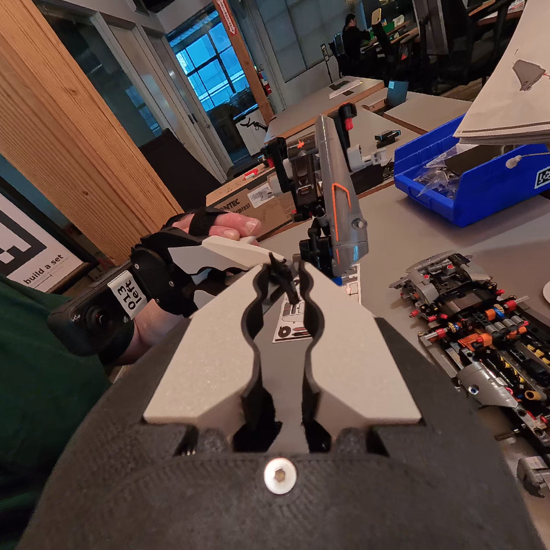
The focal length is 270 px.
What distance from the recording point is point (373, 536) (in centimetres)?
3.9

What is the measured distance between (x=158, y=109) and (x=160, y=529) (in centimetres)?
482.2

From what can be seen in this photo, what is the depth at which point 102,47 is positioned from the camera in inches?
140.41

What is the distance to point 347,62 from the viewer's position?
4.868 meters

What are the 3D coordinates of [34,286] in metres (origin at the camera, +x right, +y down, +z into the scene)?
(-0.533, 0.031, 0.614)

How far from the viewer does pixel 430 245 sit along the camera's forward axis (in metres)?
0.452

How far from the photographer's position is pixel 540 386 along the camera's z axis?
0.733 ft

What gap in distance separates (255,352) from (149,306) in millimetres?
380

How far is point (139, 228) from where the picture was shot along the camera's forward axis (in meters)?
0.652

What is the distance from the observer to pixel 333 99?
5.983 ft

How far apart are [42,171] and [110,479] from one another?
0.736m

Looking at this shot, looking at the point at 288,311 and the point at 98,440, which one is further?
the point at 288,311

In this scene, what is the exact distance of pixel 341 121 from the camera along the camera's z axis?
18.2cm

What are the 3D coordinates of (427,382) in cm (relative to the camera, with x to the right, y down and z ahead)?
(4.1, 2.9, 6.9)

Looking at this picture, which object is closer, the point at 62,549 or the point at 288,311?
the point at 62,549

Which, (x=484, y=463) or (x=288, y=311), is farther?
(x=288, y=311)

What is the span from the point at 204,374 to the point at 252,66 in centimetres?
520.7

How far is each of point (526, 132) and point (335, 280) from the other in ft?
0.744

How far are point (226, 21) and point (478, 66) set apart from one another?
11.605 feet

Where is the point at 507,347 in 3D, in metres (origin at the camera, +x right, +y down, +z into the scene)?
(0.228, 0.072, 0.250)

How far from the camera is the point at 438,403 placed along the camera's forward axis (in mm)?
63
